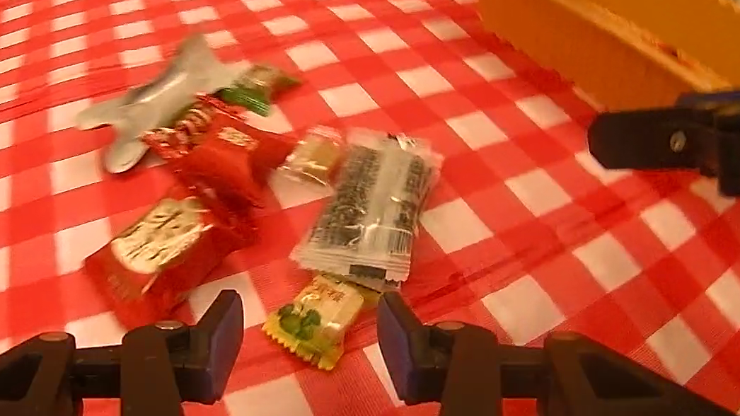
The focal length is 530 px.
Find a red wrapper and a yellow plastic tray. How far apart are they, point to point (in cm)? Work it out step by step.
Red wrapper: pixel (147, 270), depth ≈ 19.0 cm
Yellow plastic tray: pixel (678, 34), depth ≈ 37.4 cm
Gap in the image plane ≈ 41.9 cm
Depth gap = 37.4 − 19.0 = 18.4 cm
Total distance = √(gap in the image plane² + depth gap²) = √(41.9² + 18.4²) = 45.8 cm
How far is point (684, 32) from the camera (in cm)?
36.9
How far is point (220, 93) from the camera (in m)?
0.310
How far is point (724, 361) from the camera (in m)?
0.170
